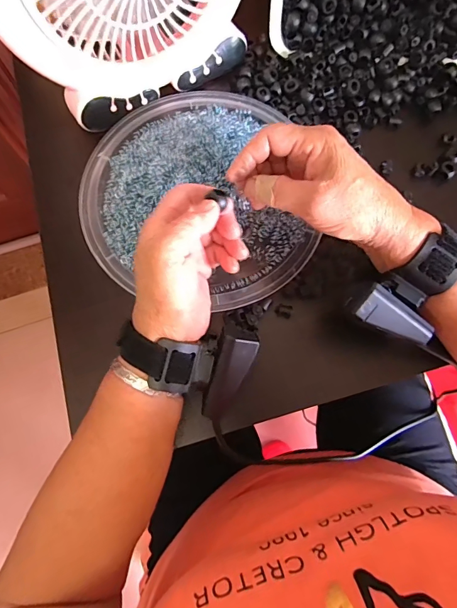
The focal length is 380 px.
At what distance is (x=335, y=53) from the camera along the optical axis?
0.39 meters

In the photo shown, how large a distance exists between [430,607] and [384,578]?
0.03 m

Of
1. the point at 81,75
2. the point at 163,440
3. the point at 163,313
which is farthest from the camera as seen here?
the point at 81,75

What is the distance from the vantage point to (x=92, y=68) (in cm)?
34.3

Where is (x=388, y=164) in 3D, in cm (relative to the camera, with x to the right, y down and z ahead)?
(16.5, -14.6, 39.0)

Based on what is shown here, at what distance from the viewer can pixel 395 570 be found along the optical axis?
0.22 metres

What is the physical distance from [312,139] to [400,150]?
0.20m

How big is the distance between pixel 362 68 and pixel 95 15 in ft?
0.89

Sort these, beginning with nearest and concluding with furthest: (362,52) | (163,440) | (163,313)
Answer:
1. (163,313)
2. (163,440)
3. (362,52)

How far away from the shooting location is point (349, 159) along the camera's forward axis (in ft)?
0.84

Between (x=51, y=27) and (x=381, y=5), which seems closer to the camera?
(x=51, y=27)

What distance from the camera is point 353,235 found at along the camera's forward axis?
0.899 ft

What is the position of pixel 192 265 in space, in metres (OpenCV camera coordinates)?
(-0.025, -0.027, 0.261)

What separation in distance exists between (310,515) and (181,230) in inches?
8.69

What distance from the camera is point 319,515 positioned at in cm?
27.7

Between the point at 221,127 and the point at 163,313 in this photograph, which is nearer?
the point at 163,313

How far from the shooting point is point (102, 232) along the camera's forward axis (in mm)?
362

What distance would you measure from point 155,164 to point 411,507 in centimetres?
33.0

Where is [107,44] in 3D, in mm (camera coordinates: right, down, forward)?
(-111, -238, 335)

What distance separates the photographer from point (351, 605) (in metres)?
0.21

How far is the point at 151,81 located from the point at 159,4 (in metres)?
0.07

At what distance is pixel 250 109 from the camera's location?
39.6 cm
